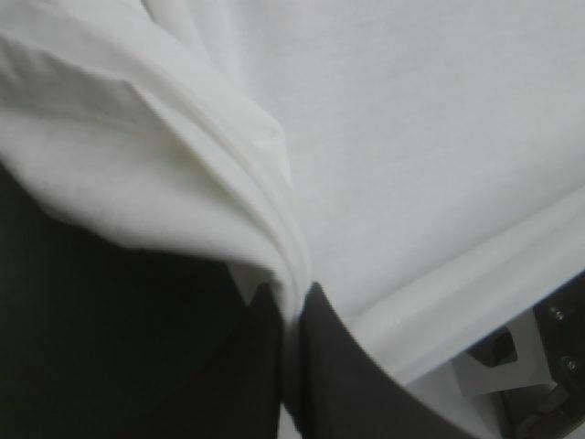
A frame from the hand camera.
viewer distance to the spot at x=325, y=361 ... 3.1 in
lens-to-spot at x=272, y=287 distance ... 4.4 in
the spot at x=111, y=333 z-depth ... 6.0 in
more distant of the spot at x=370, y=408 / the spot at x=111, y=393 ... the spot at x=111, y=393
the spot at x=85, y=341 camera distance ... 5.9 in
